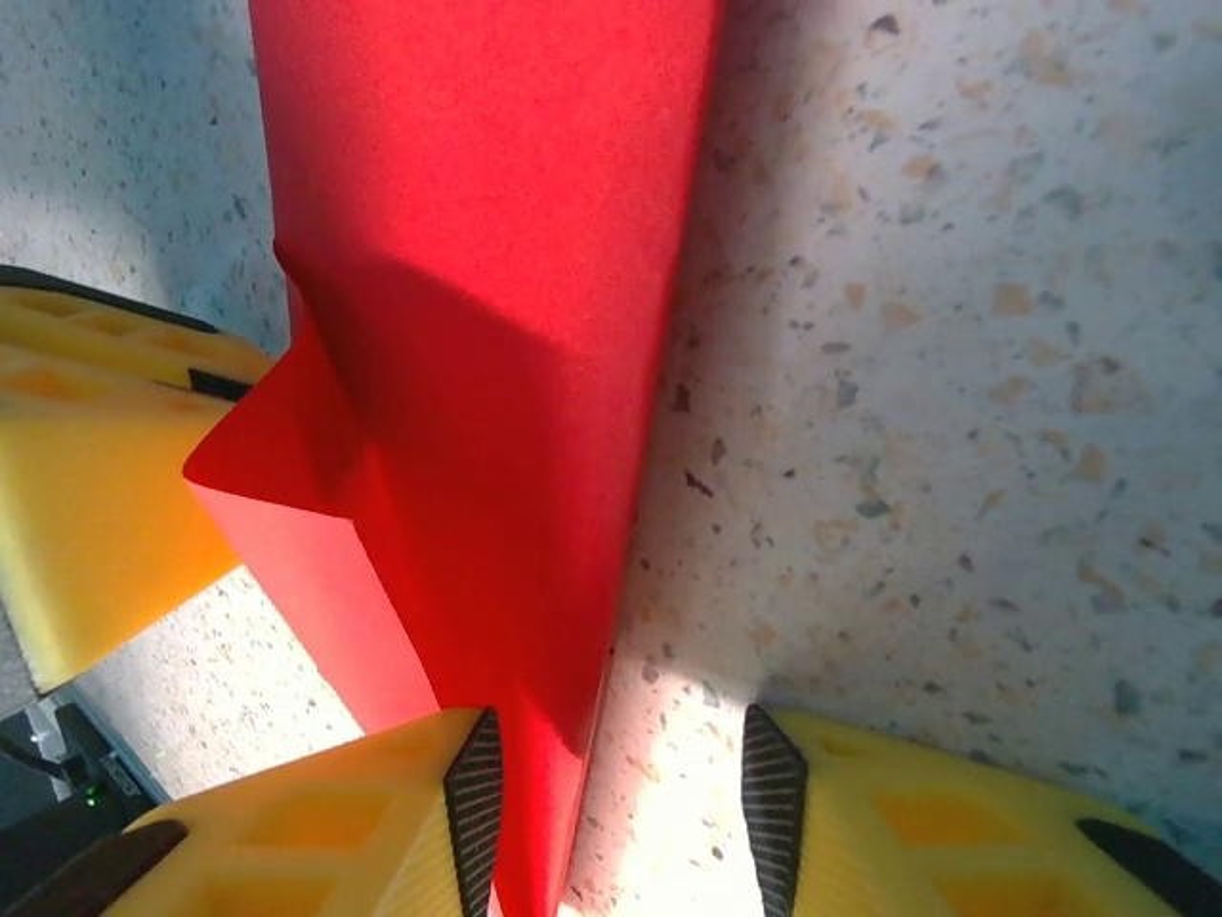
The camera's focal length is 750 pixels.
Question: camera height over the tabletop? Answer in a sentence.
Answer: The lens's height over the tabletop is 68 mm.

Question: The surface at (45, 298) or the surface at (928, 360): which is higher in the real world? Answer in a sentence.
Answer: Of the surface at (45, 298) and the surface at (928, 360), the surface at (45, 298) is higher.

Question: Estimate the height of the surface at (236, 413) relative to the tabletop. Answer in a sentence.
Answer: Relative to the tabletop, the height of the surface at (236, 413) is 28 mm.

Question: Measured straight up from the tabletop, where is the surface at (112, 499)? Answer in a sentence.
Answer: Relative to the tabletop, the height of the surface at (112, 499) is 45 mm.

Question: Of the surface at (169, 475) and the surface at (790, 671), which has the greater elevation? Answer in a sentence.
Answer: Of the surface at (169, 475) and the surface at (790, 671), the surface at (169, 475) is higher.

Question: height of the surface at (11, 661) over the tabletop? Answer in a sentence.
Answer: Relative to the tabletop, the height of the surface at (11, 661) is 58 mm.

